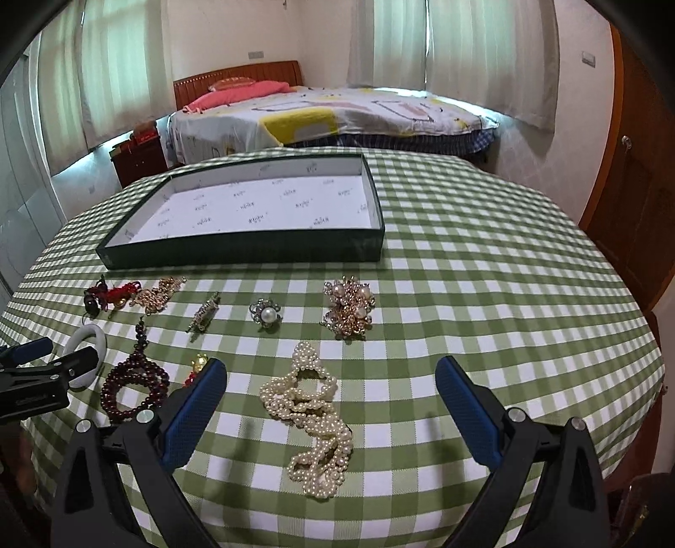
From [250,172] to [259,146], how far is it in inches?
10.11

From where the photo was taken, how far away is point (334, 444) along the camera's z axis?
0.388 ft

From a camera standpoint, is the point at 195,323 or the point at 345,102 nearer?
the point at 195,323

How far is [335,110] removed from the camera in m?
0.598

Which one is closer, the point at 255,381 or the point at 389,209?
the point at 255,381

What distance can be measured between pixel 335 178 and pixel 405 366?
29.4 cm

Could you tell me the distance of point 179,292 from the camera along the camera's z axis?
0.210 metres

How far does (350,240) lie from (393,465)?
6.53 inches

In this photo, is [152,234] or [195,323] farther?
[152,234]

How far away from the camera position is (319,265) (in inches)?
8.87

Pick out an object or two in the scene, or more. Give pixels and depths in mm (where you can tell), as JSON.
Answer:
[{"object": "round pearl ring", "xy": [266, 314]}, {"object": "cream pearl strand", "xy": [310, 417]}, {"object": "gold-and-pearl cluster brooch", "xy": [349, 311], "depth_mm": 174}]

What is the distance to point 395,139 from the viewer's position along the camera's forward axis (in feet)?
2.516

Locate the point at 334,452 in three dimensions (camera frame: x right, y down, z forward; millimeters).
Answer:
(3, 85, 117)

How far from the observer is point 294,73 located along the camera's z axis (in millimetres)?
2082

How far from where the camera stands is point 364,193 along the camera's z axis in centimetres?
31.9

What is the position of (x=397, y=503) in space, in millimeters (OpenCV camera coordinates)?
(35, 110, 95)

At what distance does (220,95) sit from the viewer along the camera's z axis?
60.77 inches

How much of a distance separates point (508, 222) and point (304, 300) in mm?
294
